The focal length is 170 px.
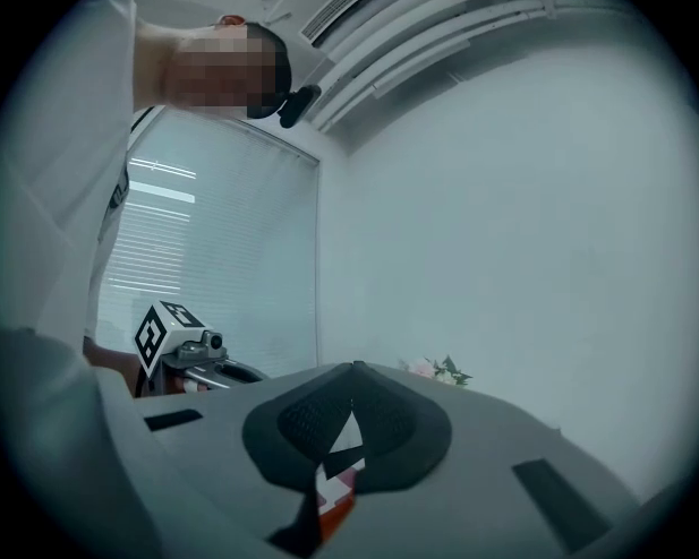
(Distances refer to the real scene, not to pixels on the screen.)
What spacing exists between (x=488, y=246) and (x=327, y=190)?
95.6 centimetres

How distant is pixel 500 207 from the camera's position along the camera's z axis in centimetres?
51.2

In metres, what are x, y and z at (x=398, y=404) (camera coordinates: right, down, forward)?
(0.021, 0.055, 0.064)

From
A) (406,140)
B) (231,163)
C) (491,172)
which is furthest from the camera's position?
(406,140)

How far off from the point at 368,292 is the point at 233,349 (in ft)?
2.313

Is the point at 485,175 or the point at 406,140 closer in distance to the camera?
the point at 485,175

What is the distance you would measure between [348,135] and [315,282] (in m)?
1.322

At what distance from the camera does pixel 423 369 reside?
0.380m

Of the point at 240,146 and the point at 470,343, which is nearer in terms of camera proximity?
the point at 470,343

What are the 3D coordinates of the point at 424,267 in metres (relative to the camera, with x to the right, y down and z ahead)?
(0.336, -0.053, 0.730)

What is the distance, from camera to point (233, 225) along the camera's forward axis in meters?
0.683

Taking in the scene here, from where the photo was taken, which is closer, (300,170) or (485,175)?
(485,175)

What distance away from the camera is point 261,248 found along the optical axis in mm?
764

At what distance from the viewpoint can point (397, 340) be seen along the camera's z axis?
77.4 centimetres

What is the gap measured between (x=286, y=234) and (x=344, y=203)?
50.2 cm

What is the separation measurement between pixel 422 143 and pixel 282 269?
1039mm

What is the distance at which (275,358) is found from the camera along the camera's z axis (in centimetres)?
73.9

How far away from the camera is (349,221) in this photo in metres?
1.079

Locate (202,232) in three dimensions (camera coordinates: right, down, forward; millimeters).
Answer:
(-631, -199, 591)

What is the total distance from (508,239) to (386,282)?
0.566m

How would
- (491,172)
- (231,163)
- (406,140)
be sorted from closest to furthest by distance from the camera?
(491,172) → (231,163) → (406,140)

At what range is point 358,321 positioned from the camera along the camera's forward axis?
3.085ft

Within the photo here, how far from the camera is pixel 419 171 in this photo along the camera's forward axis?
2.547ft
